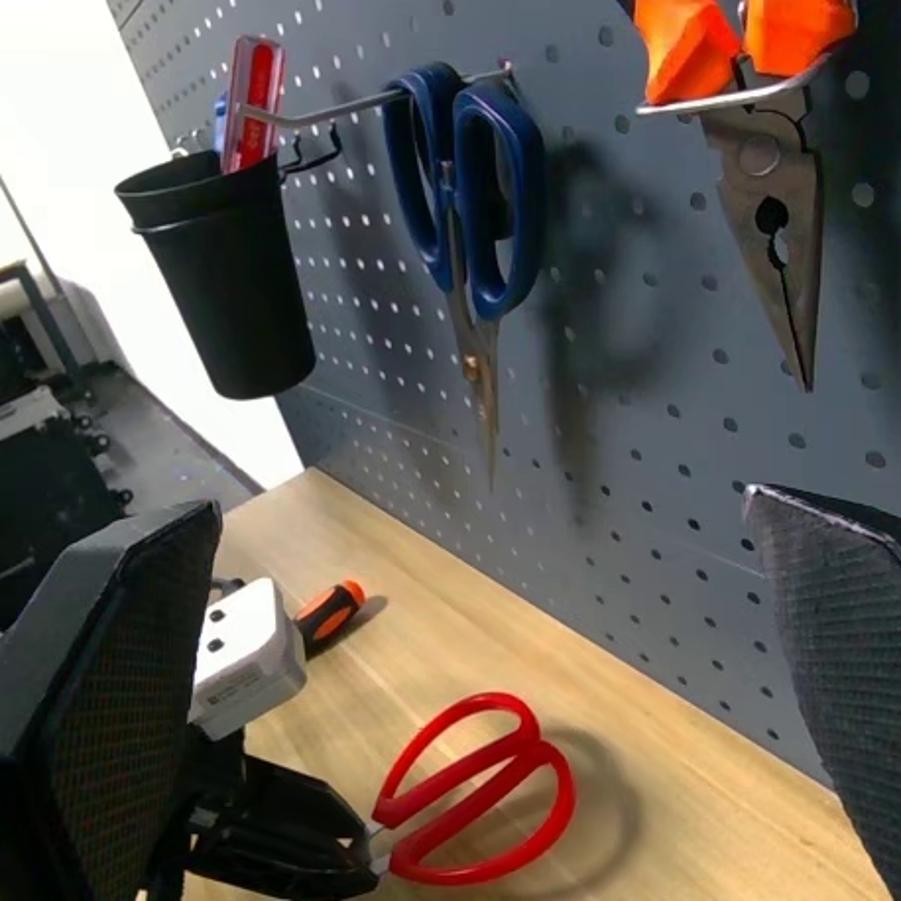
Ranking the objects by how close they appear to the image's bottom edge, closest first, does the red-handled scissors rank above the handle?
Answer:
yes
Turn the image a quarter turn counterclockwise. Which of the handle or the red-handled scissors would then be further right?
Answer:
the red-handled scissors
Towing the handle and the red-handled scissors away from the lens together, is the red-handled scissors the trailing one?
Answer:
no
